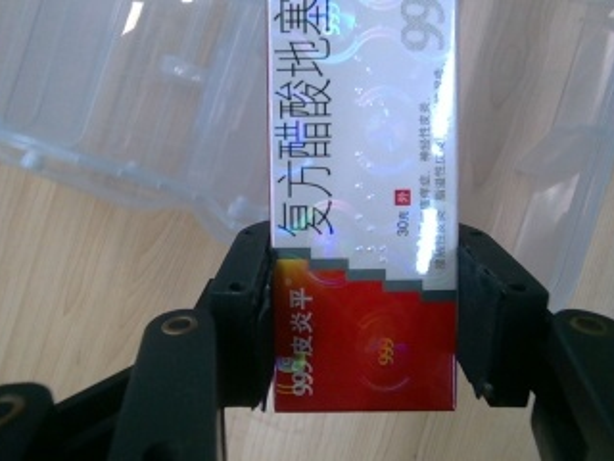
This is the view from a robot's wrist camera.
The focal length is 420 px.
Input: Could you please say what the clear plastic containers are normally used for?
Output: Storing or holding items
Input: Depth to point column 495, row 104, please. (Unit: centimeters) Format: JSON
Output: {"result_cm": 28.0}
Input: Depth-wise, point column 300, row 269 or point column 547, row 198: which comes first? Format: JSON
Output: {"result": "point column 300, row 269"}
Input: distance from camera to point column 77, row 256? (Unit: centimeters) Format: JSON
Output: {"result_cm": 35.5}
Input: How far off is the bin located at column 104, row 116 from whoever took this picture? (Unit: centimeters) Format: JSON
Output: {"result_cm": 35.9}
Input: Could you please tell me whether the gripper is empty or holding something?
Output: The gripper is holding a box between its jaws.
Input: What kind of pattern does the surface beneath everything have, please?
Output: Light wood grain
